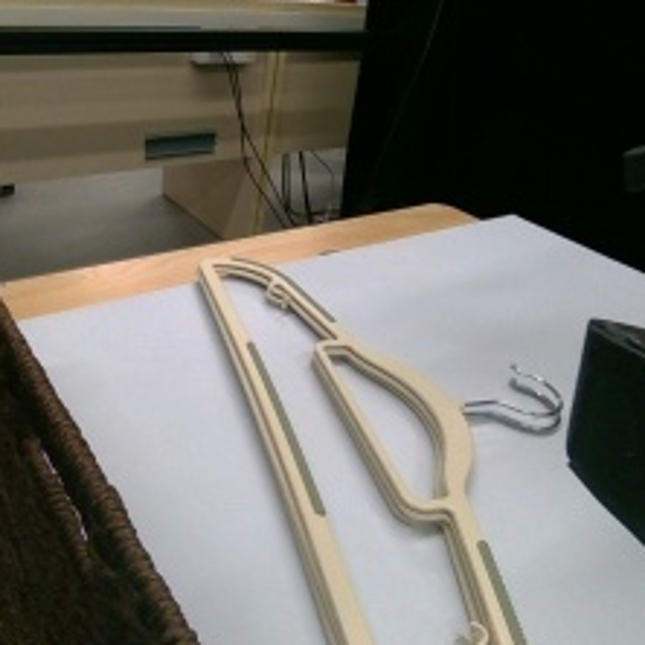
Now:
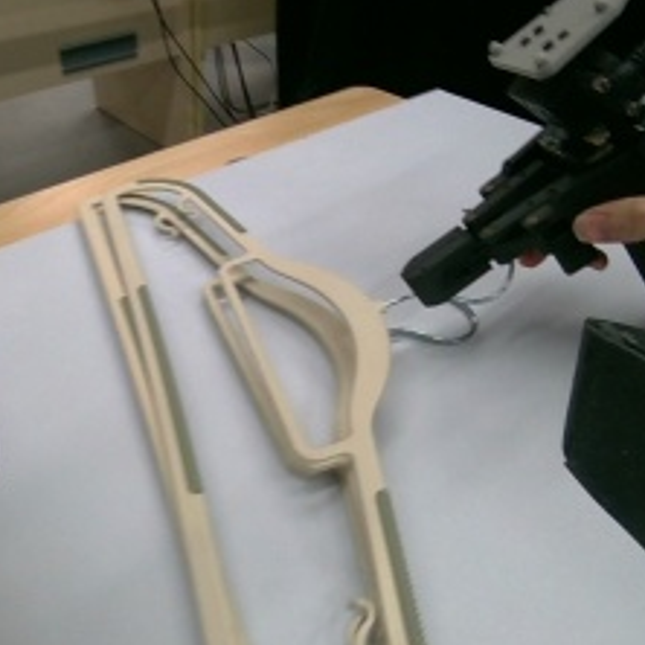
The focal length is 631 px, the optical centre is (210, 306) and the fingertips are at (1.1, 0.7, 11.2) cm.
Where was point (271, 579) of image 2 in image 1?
[390, 601]
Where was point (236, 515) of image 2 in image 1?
[357, 543]
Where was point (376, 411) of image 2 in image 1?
[468, 478]
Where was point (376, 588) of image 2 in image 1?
[487, 617]
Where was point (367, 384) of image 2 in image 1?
[457, 456]
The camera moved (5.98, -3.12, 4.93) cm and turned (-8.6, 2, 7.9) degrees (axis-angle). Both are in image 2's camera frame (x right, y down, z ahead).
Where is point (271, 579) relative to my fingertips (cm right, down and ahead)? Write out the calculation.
Match in image 1: (390, 601)
Lens distortion: small
Without the rotation = (390, 601) rotated by (8.6, -2, -7.9) degrees = (388, 467)
Parallax in x = 388 - 271 = 117 px
Pixels from centre = 388 - 210 = 178 px
Depth = (focal length * move right - pixels from centre * move ahead) / parallax = (631 * 5.98 - 178 * 4.93) / 117 = (3773.38 - 877.54) / 117 = 2895.84 / 117 = 24.8 cm
Right of the camera = (x - centre x) * depth / focal length = (271 - 210) * 24.8 / 631 = 2.4 cm
Down from the camera = (y - centre y) * depth / focal length = (579 - 306) * 24.8 / 631 = 10.7 cm
Offset = (right, down, depth) - fingertips = (2.4, 10.7, 24.8) - (1.1, 0.7, 11.2) = (1.3, 10.0, 13.6) cm
Is that point where the fingertips would close? no
